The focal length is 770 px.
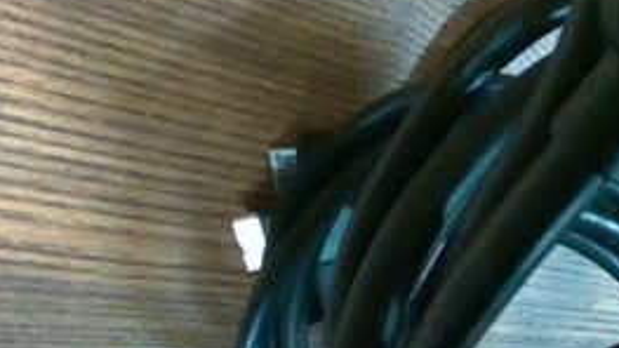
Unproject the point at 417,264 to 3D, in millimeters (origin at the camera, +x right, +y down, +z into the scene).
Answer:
(14, 11, 94)

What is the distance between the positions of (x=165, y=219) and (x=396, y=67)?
0.198 feet

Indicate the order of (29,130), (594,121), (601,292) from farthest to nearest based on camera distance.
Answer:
1. (601,292)
2. (29,130)
3. (594,121)

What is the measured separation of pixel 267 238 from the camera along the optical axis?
0.539 feet

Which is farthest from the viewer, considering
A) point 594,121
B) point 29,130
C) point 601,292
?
point 601,292

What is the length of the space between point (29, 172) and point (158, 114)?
0.025 metres

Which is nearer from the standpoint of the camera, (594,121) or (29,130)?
(594,121)

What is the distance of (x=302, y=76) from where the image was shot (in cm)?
16.1

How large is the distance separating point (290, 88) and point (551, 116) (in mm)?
88

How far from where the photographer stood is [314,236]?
6.05 inches

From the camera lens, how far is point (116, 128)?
14.7 centimetres

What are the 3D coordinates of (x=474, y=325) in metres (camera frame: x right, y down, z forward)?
(0.018, 0.016, 0.081)

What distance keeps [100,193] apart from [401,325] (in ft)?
0.255

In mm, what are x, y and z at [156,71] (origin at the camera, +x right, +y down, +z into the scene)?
(-28, -19, 147)

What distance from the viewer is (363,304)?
0.304 ft

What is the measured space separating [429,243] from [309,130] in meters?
0.075

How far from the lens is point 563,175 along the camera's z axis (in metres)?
0.075

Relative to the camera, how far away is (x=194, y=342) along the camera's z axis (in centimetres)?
16.9

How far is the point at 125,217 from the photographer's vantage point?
15.3 cm

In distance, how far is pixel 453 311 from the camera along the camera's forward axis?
81mm
